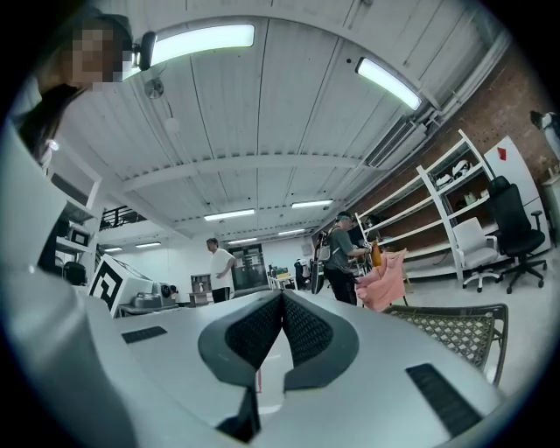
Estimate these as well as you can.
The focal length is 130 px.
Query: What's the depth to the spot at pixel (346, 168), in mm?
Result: 2933 mm.
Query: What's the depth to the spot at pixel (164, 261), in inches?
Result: 152.4 in.
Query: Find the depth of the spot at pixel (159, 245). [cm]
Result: 401.8 cm.
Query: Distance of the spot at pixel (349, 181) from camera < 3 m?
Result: No.
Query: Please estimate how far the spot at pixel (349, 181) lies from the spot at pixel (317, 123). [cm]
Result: 230.3 cm.
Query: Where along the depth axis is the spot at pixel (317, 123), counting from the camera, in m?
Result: 1.752 m.
